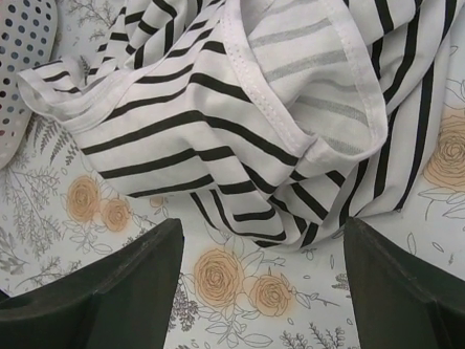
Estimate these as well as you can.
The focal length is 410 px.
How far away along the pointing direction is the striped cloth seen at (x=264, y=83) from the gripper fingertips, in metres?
Roughly 0.068 metres.
